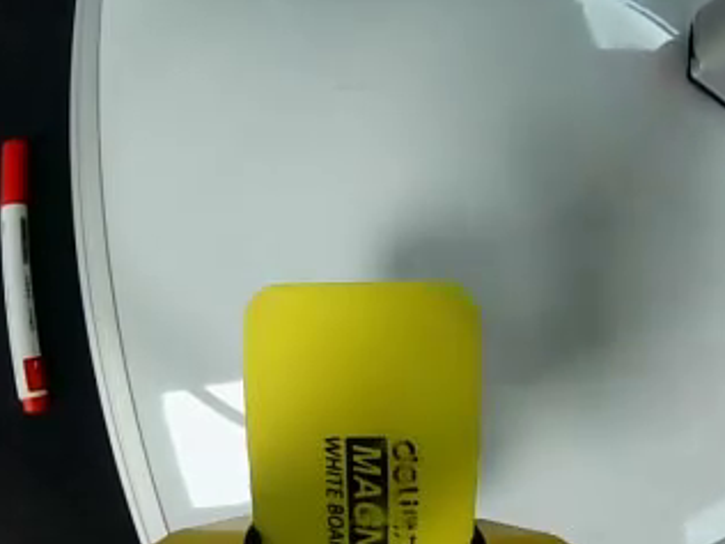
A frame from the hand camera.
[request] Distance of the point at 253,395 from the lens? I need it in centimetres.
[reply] 8.9
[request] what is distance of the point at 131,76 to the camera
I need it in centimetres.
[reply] 20.6
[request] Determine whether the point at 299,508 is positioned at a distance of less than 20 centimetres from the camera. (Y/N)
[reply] Y
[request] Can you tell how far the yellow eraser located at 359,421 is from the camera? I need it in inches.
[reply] 3.5
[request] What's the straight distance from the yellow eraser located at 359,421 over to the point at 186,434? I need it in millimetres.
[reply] 135
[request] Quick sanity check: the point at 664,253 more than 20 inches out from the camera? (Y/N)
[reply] N
